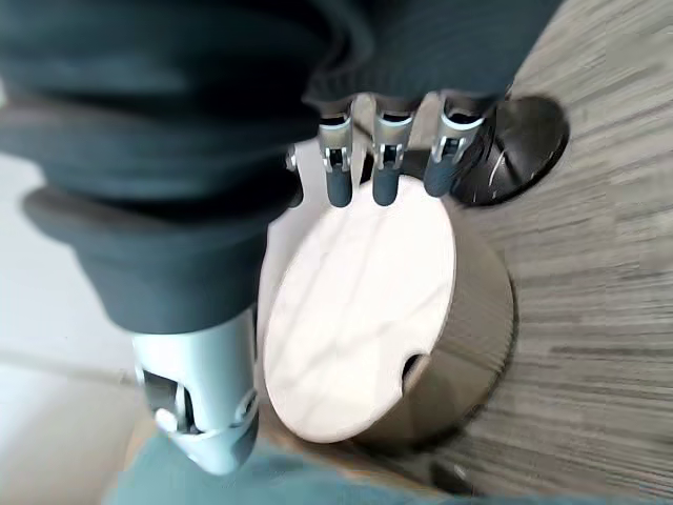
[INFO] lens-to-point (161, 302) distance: 3.4 in
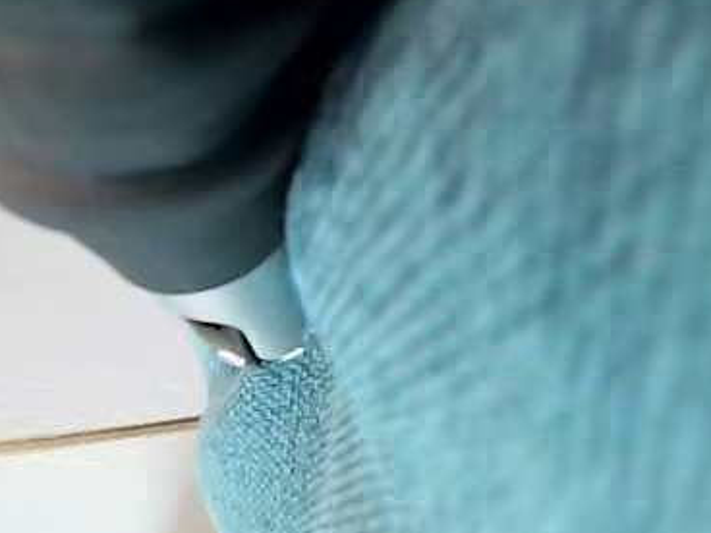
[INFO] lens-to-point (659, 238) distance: 2.7 in
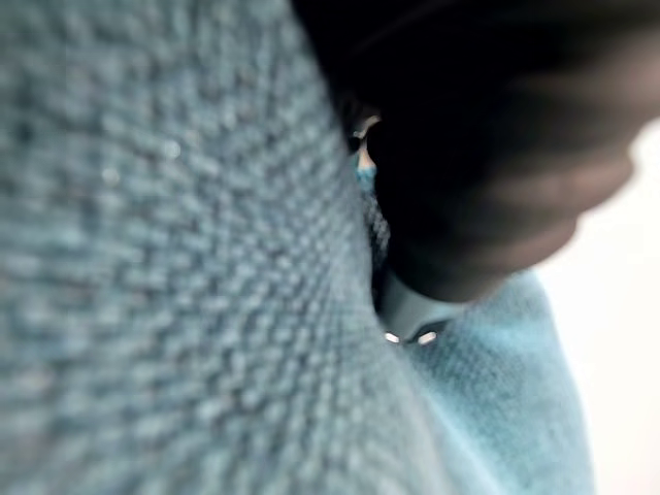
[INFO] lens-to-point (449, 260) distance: 3.1 in
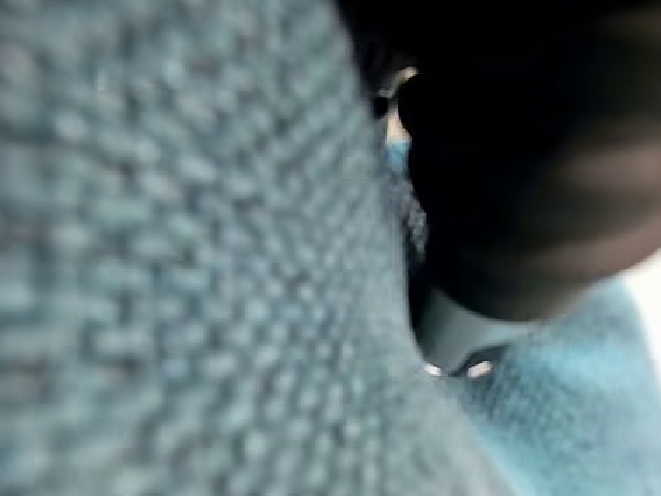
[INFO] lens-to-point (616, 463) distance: 3.5 in
